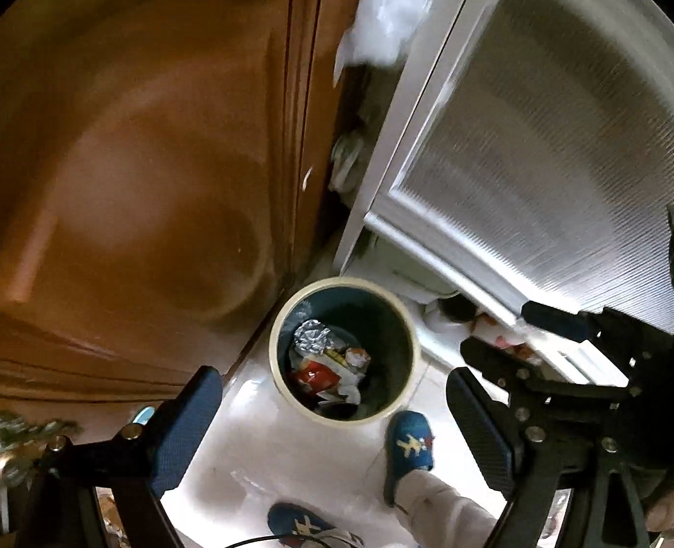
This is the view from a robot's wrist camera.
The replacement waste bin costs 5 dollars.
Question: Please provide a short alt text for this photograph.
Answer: A round bin holding some refuse stands on a pale floor between a brown wooden panel and a metal-framed ribbed panel, with a person's feet nearby.

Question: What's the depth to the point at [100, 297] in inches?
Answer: around 4.6 inches

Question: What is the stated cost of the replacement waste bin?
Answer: The replacement waste bin costs 5 dollars.

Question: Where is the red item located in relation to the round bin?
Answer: Inside the bin

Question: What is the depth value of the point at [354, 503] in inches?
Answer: around 21.2 inches

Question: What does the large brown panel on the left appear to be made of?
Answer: Polished wood

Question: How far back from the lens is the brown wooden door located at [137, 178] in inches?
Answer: around 4.1 inches

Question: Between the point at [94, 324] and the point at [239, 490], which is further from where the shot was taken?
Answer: the point at [239, 490]

